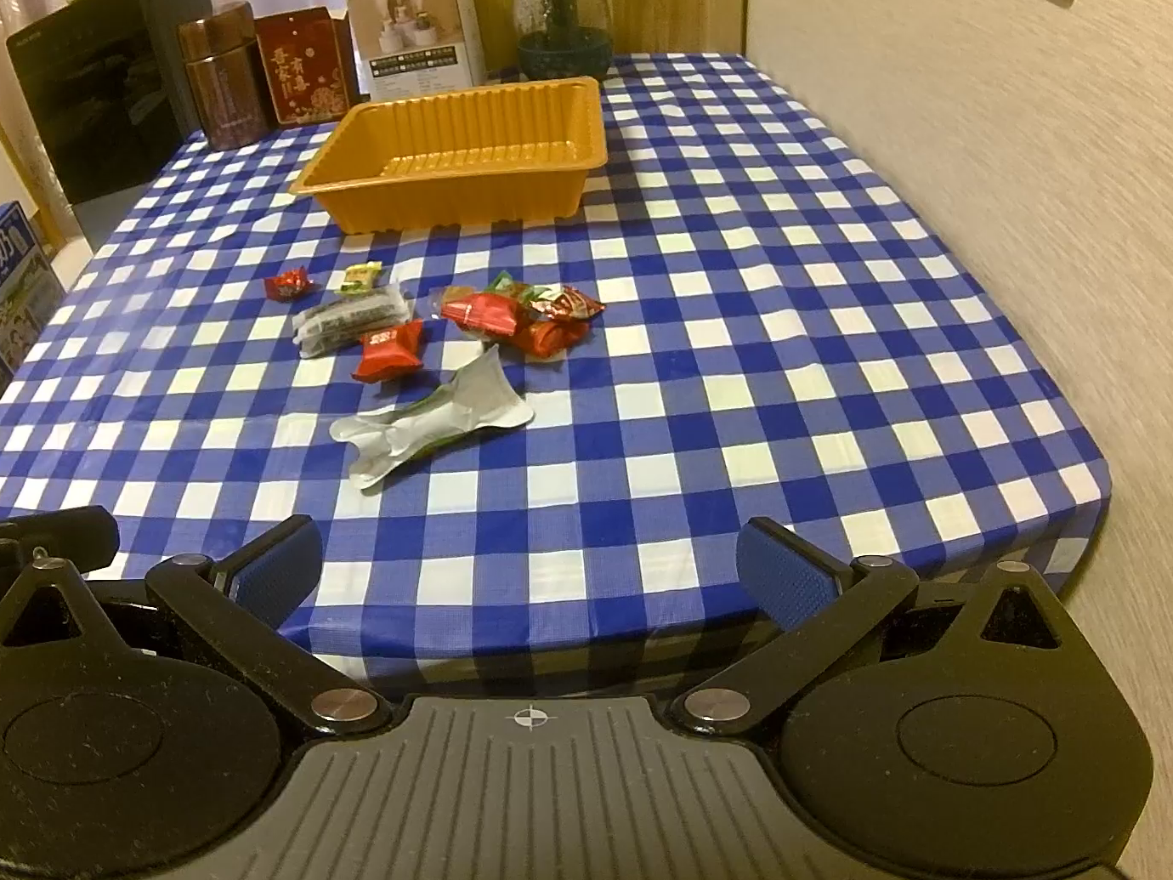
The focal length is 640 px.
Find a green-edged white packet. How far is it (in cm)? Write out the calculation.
Pixel: (477, 400)
Edges: (356, 457), (509, 384)
Apparent size = √((509 − 356)² + (457 − 384)²) = 170 px
True size ≈ 10.3 cm
Depth = focal length × true size ÷ apparent size = 640 × 10.3 ÷ 170 = 38.8 cm
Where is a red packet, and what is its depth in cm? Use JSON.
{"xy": [387, 350], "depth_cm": 40.3}
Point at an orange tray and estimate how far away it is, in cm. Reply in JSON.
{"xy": [429, 135], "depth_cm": 66.5}
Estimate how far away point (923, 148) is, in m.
0.479
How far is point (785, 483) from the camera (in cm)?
32.5
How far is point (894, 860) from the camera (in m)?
0.033
